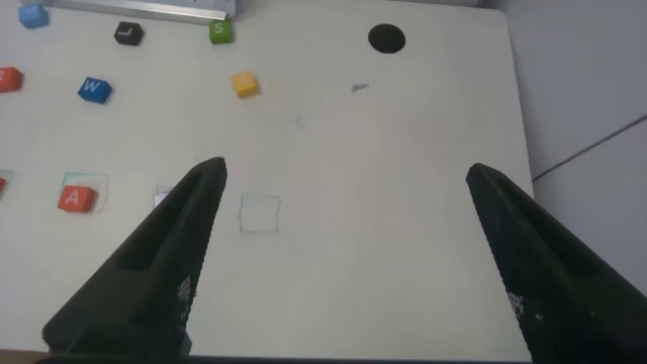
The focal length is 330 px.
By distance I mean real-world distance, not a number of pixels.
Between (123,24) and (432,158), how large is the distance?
0.49 metres

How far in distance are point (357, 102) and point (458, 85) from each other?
0.517 feet

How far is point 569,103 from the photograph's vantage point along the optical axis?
1.353 ft

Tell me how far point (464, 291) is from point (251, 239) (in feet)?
0.88

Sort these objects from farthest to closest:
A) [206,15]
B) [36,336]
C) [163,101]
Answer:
1. [206,15]
2. [163,101]
3. [36,336]

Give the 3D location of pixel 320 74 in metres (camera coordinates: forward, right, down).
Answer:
(0.489, 0.000, -0.166)

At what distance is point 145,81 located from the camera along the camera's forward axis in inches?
18.67

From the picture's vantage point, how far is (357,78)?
0.49m

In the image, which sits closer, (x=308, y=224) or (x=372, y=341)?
(x=372, y=341)

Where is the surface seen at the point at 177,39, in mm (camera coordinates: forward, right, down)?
(500, -221, -223)

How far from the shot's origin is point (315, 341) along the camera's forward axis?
371 mm

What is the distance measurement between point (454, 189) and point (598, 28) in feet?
0.79

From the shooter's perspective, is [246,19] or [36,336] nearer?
[36,336]

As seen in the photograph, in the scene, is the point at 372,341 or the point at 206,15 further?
the point at 206,15

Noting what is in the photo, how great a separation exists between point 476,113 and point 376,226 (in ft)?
0.75

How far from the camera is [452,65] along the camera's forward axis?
504 mm

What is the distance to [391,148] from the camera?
45.4cm

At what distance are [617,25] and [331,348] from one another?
0.47 m

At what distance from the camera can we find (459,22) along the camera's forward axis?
531mm

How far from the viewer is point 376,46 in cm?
51.0

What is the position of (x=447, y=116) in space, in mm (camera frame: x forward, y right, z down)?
(473, 182, -99)

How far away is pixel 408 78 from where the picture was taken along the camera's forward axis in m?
0.49

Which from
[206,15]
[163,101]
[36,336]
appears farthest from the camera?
[206,15]
